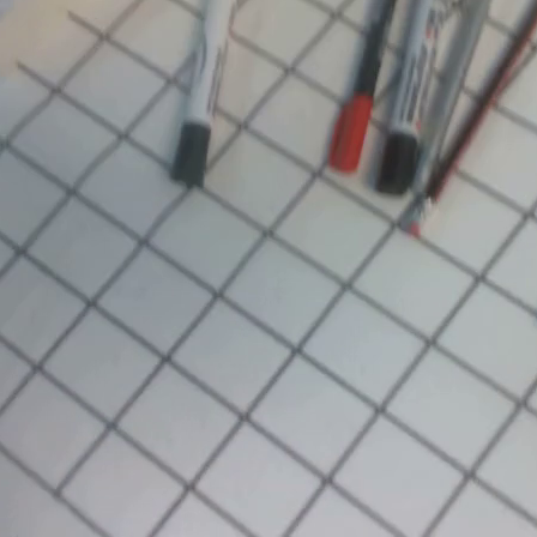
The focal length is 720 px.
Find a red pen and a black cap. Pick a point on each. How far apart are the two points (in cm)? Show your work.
Red pen: at (350, 130), depth ≈ 36.0 cm
Black cap: at (400, 150), depth ≈ 35.1 cm
Difference across the image ≈ 2.7 cm
Depth difference = 36.0 - 35.1 = 0.9 cm
Total distance = √(difference across the image² + depth difference²) = √(2.7² + 0.9²) = 2.8 cm
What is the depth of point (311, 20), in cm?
38.9
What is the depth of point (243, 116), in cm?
37.6
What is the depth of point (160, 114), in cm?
37.8
